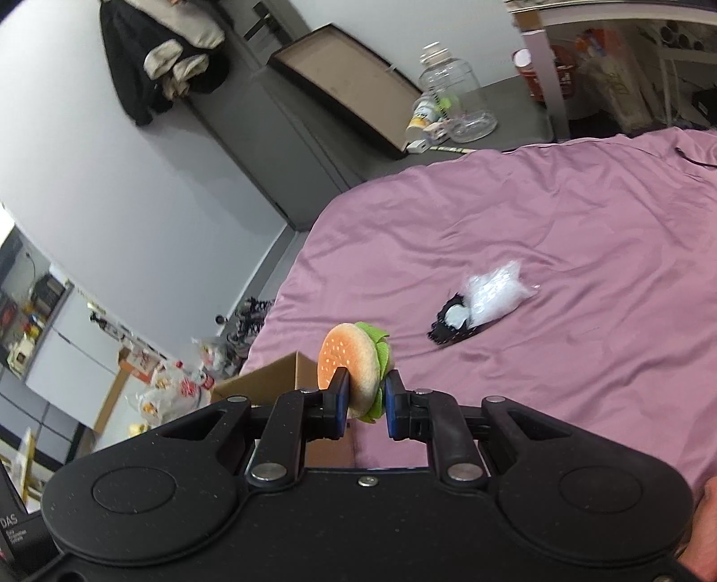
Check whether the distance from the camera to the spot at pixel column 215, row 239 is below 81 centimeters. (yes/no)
No
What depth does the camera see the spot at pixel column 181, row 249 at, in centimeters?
The camera is separated from the spot at pixel column 181, row 249 by 125.7 centimeters.
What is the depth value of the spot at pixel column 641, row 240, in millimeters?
The spot at pixel column 641, row 240 has a depth from the camera of 264 millimeters.
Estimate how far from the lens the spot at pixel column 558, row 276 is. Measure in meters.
In camera coordinates, the spot at pixel column 558, row 276 has a depth of 0.310 meters.
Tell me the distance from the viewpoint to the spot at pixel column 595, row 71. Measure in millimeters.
The spot at pixel column 595, row 71 lies at roughly 501 millimeters from the camera.
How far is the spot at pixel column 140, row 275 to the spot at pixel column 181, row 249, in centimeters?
Measured point to point, the spot at pixel column 140, row 275 and the spot at pixel column 181, row 249 are 21.8 centimeters apart.
